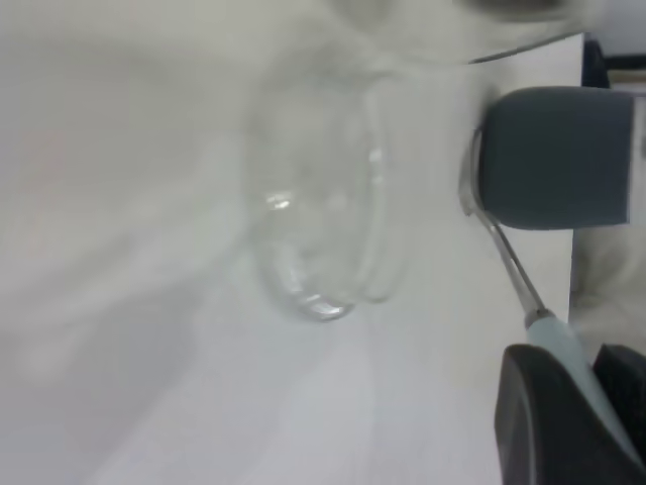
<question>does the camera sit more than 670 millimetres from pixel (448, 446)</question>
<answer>no</answer>
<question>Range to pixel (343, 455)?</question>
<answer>Estimated at 254 millimetres.</answer>
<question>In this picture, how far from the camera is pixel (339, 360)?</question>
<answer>Roughly 245 millimetres.</answer>
